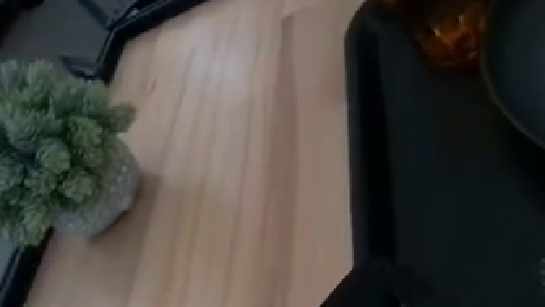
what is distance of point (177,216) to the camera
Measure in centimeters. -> 43.9 centimeters
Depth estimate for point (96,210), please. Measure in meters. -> 0.434 meters
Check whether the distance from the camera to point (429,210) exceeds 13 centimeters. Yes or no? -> yes
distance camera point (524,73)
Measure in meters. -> 0.316 meters
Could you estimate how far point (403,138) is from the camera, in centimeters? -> 35.1 centimeters
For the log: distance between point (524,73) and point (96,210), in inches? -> 13.1 inches
